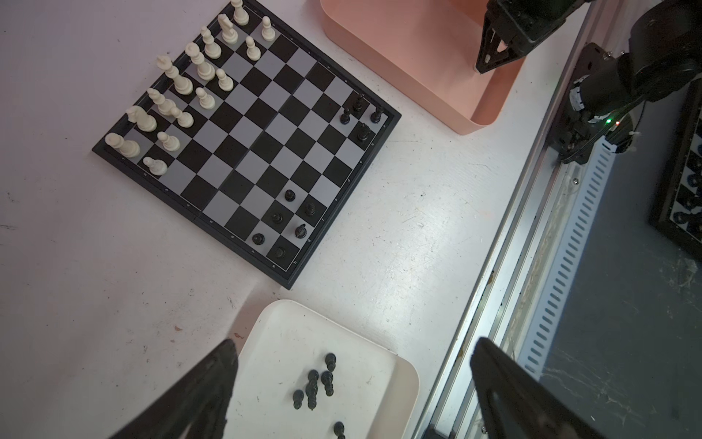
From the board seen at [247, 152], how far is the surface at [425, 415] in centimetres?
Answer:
36.6 cm
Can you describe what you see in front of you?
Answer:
I see a chessboard on a pale tabletop, with white pieces lined up along one side and a few black pieces near the opposite side. A pink bin and a whitish tray holding some black pieces are nearby. Some dark robotic equipment and part of another board with pieces are visible toward the right.
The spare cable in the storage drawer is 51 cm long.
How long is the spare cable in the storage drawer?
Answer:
The spare cable in the storage drawer is 51 cm long.
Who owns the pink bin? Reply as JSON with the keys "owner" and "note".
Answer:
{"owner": null, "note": "I can't tell who owns the pink bin from the photo."}
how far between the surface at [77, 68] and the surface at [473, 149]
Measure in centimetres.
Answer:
50.8 cm
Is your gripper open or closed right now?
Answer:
My gripper is open.
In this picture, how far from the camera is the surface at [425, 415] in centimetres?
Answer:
30.1 cm
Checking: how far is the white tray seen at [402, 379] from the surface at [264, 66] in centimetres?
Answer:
38.9 cm
